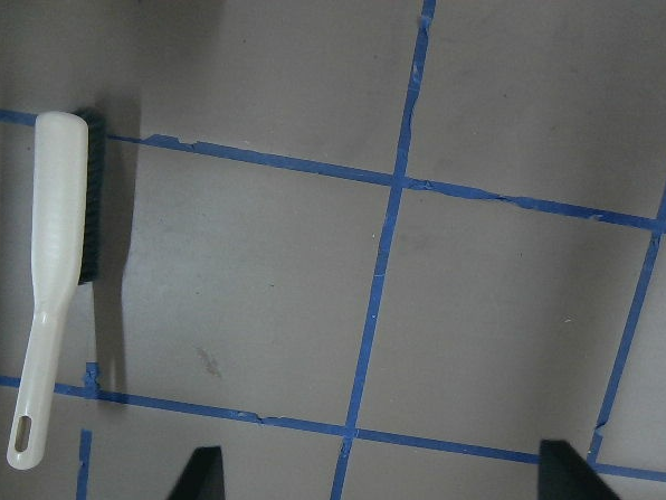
the brush handle at x=62, y=133 vertical alignment error from the tool axis, hand camera (millimeters)	133 up
the brush handle at x=62, y=133 along-axis offset from fingertips (millimeters)	248
the brush handle at x=62, y=133 lateral offset from jaws (millimeters)	222 left
